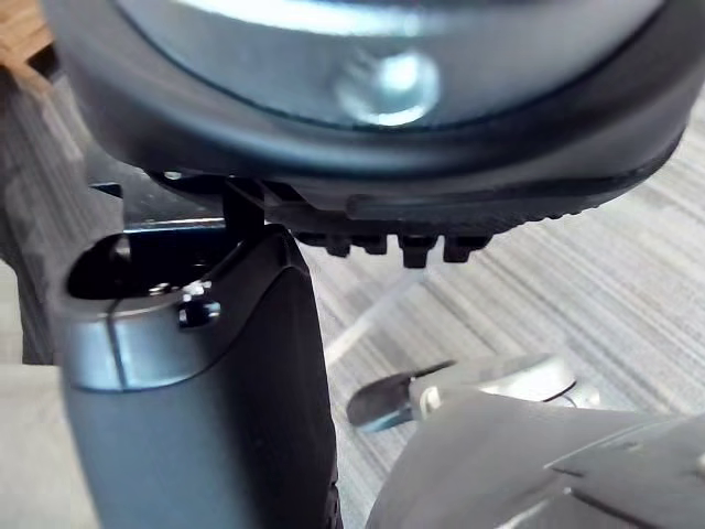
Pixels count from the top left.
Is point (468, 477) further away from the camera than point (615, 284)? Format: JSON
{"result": false}

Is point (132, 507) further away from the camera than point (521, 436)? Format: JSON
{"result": false}

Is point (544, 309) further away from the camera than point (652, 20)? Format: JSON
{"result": true}

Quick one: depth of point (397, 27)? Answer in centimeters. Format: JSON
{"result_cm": 4.2}

